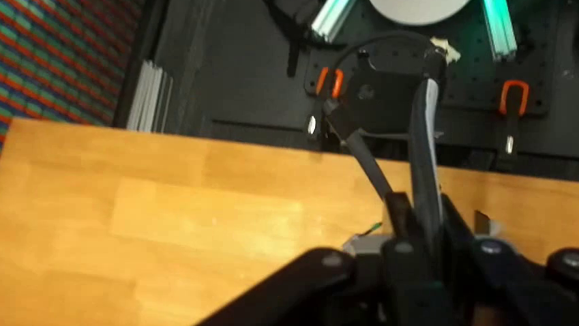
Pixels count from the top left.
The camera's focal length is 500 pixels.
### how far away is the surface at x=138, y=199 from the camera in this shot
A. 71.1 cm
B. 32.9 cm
A. 71.1 cm

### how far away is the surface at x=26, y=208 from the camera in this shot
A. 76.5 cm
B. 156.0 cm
A. 76.5 cm

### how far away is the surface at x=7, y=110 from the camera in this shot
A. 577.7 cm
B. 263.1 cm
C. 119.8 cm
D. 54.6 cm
C. 119.8 cm

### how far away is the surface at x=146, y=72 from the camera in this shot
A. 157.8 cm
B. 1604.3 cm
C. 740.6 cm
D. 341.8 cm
A. 157.8 cm

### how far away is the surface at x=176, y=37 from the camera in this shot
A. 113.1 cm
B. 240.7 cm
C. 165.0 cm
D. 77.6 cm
C. 165.0 cm

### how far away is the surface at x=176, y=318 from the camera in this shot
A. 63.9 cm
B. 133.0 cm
A. 63.9 cm

